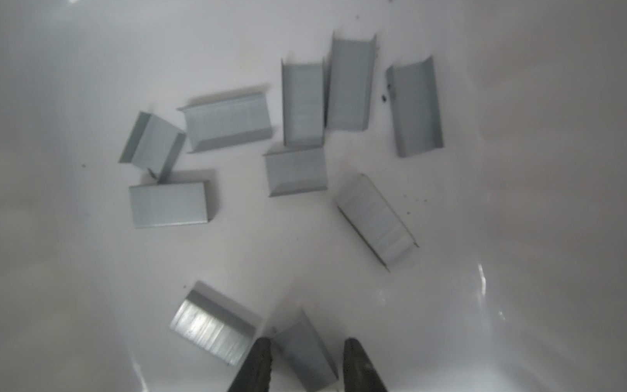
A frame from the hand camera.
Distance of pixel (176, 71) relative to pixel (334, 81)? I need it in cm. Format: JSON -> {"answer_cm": 5}
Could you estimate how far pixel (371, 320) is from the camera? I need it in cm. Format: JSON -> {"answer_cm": 10}
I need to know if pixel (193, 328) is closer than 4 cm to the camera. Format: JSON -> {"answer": false}
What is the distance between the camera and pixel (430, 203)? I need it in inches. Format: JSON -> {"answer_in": 4}
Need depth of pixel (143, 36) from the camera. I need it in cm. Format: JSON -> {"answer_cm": 8}
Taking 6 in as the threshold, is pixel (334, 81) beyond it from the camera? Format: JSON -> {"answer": false}
